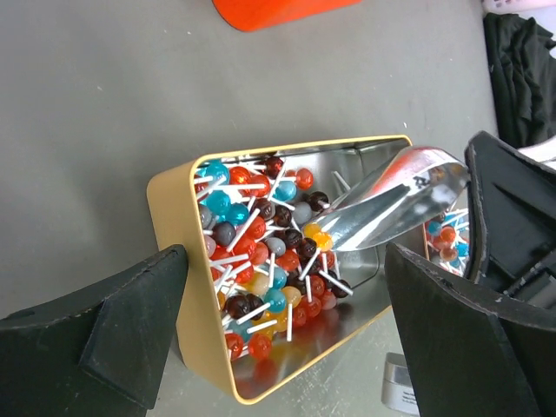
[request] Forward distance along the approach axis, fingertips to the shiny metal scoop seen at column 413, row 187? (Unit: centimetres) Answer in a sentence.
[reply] The gripper's remaining advance to be level with the shiny metal scoop seen at column 413, row 187 is 6.6 centimetres.
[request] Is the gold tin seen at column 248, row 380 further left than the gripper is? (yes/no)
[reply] Yes.
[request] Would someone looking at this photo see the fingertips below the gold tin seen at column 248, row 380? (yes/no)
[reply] No.
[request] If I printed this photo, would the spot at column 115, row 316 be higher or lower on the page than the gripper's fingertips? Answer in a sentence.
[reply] The spot at column 115, row 316 is lower in the photo.
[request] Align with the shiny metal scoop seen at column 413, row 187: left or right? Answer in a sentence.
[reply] Compared with the jaws, the shiny metal scoop seen at column 413, row 187 is off to the right.
